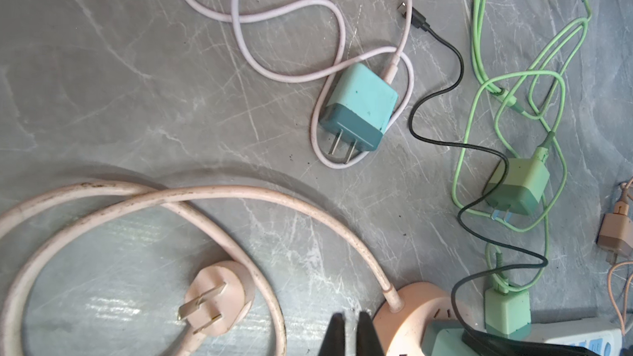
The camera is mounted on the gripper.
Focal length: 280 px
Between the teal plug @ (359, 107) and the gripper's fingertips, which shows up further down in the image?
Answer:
the gripper's fingertips
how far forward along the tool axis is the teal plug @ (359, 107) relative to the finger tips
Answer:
about 12.2 cm
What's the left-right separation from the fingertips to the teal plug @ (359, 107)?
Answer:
right: 0.4 cm
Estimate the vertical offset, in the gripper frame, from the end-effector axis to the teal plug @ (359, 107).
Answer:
up: 3.8 cm
